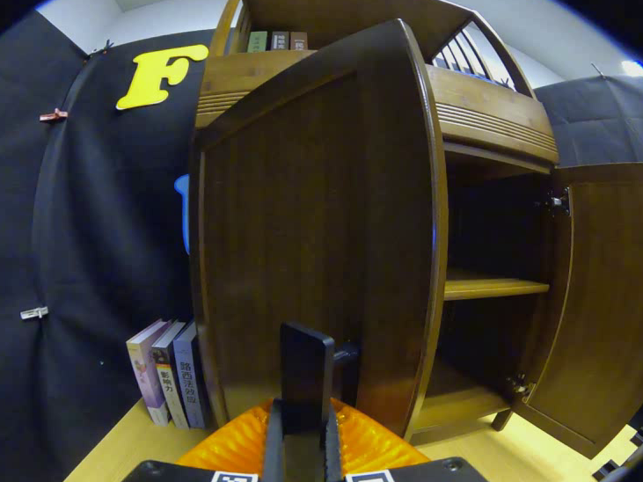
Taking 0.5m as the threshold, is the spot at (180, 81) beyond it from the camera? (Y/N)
Y
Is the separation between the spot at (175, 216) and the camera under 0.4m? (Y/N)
N
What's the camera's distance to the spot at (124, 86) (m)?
About 0.631m
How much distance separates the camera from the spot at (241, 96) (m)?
About 0.299m
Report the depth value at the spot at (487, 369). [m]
About 0.470m
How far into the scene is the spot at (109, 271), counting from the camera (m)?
About 0.646m
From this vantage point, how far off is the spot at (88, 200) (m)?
About 0.615m
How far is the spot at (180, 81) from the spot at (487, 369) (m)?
About 1.225m
